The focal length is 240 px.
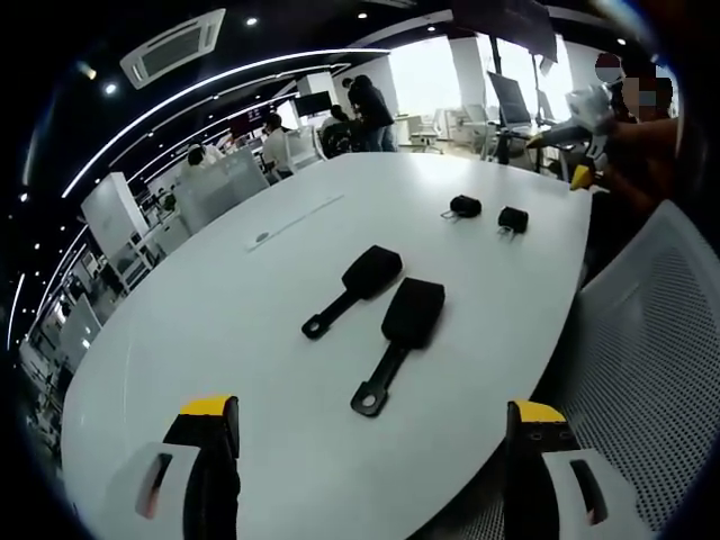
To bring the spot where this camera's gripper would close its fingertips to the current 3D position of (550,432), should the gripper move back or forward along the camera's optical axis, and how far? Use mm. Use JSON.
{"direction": "back", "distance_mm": 57}

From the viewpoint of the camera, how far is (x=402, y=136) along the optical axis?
3.682 meters

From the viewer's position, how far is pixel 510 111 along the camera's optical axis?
2.018ft

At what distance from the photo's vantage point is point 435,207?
44.5 centimetres

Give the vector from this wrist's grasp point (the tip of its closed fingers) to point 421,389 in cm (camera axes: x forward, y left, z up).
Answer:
(8.9, -4.4, -3.9)

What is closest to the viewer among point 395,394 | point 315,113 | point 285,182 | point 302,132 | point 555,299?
point 395,394

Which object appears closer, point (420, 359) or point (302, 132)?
point (420, 359)

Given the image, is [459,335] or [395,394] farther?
[459,335]

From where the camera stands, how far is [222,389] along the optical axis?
0.245 metres

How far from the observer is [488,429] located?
0.524 ft

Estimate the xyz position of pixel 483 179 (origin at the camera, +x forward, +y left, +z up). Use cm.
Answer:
(51.8, -28.8, 27.1)

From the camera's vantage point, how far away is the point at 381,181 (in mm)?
625

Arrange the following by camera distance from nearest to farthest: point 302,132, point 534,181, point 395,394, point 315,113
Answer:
point 395,394 → point 534,181 → point 302,132 → point 315,113

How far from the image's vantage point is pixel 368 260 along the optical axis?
315 mm

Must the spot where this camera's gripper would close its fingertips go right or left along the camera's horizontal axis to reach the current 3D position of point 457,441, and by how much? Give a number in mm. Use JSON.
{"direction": "right", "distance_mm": 70}

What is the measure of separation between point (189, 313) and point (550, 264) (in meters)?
0.649

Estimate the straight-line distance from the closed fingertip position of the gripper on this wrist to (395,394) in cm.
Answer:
10.4

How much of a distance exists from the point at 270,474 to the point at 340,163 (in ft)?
3.434

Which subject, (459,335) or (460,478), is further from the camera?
(459,335)

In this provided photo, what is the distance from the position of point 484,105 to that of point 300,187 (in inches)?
99.91

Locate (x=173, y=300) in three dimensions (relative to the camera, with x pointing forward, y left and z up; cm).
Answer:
(44.6, 49.1, -3.8)

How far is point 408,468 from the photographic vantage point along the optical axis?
0.153 m

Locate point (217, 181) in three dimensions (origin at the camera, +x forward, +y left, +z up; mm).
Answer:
(871, 714, 486)

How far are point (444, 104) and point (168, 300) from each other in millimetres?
4443

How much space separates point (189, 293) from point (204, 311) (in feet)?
0.434

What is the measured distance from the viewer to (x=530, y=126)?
68.3 centimetres

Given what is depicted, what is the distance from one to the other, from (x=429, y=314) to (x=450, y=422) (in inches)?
4.23
